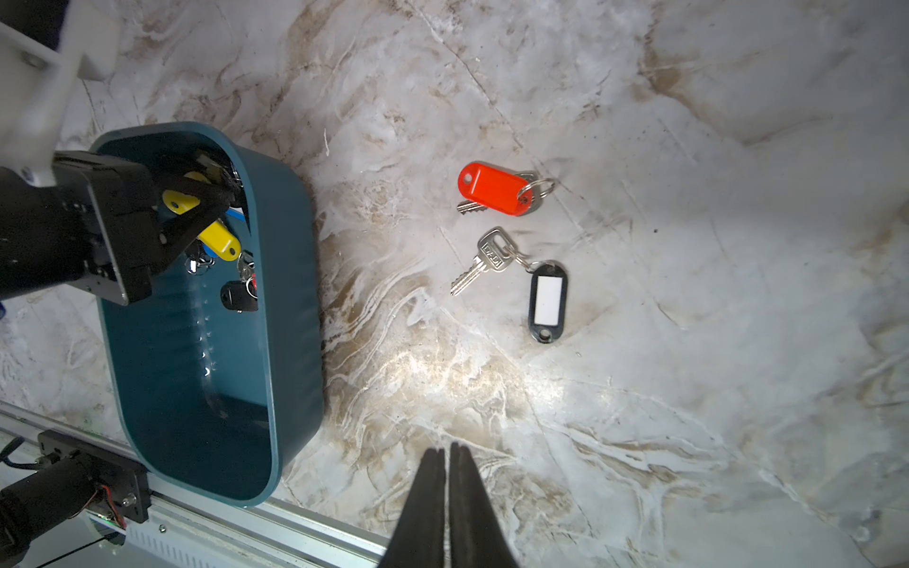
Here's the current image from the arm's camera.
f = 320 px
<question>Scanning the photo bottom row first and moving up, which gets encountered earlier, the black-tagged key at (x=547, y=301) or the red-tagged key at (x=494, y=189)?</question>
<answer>the black-tagged key</answer>
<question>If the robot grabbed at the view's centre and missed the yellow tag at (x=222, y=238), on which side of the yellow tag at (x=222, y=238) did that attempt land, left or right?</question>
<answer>right</answer>
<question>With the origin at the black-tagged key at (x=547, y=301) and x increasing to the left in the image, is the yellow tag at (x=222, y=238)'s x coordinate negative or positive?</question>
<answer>positive</answer>
